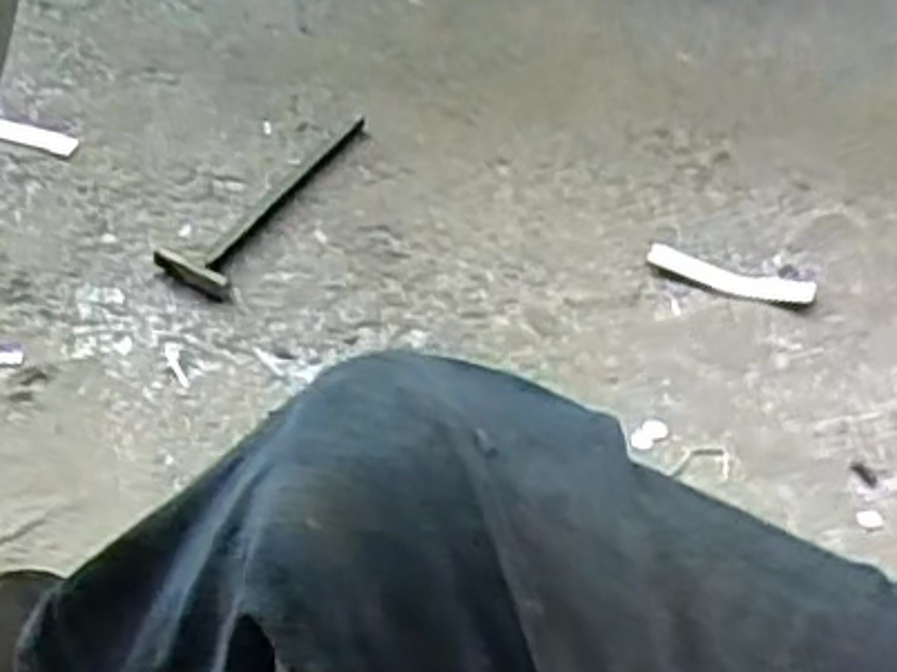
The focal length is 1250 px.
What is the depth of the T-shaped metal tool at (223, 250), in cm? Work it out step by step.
Edge pixels: (153, 262), (365, 123)
Real span across the view ~ 26.4 cm
Apparent span = sqrt((365 - 153)**2 + (262 - 123)**2) = 254 px
Distance = focal length * real span / apparent span = 1250 * 26.4 / 254 = 129.9 cm
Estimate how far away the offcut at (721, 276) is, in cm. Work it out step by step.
Edge pixels: (645, 257), (814, 298)
Real span across the view ~ 17.8 cm
Apparent span = sqrt((814 - 645)**2 + (298 - 257)**2) = 174 px
Distance = focal length * real span / apparent span = 1250 * 17.8 / 174 = 127.9 cm
